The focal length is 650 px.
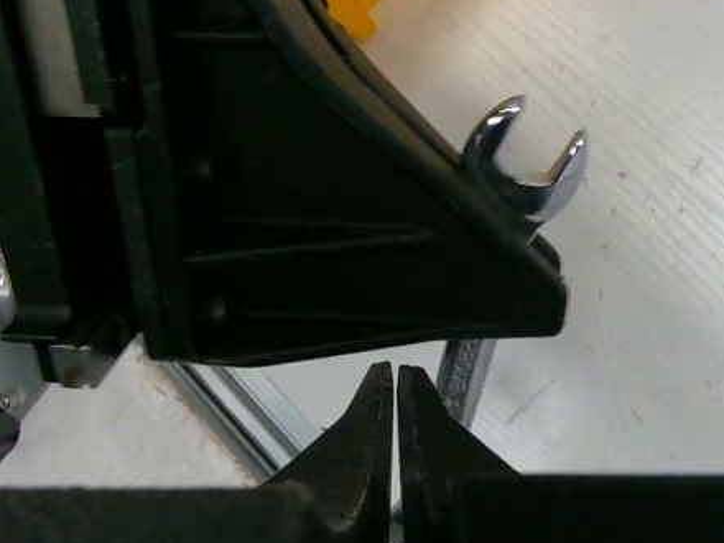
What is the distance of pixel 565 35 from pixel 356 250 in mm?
198

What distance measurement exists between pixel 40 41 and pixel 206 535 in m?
0.090

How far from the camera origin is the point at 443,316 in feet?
0.449

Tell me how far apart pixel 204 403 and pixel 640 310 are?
217mm

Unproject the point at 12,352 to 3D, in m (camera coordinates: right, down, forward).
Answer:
(-0.192, 0.045, 0.365)

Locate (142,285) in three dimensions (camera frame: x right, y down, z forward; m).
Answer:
(-0.039, 0.003, 0.119)

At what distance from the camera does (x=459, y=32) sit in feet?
0.953

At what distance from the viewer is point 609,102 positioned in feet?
0.886

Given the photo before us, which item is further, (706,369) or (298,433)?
(298,433)

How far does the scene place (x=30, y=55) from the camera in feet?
0.326

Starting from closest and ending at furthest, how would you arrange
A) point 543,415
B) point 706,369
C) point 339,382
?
point 706,369, point 543,415, point 339,382

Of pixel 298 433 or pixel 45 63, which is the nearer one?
pixel 45 63

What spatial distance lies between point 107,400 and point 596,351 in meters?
0.254

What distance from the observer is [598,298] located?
0.274 meters

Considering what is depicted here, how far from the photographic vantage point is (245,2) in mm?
101

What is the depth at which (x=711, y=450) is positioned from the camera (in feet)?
0.854

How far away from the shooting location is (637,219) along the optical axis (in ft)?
0.877

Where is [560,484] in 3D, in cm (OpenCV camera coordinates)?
(1.1, 1.2, 3.4)

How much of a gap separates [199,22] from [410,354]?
22.0cm

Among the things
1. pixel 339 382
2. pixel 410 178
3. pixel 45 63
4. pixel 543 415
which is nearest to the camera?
pixel 45 63

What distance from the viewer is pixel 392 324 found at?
13.7cm

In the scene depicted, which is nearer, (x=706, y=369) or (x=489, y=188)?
(x=489, y=188)

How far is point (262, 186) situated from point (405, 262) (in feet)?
0.104
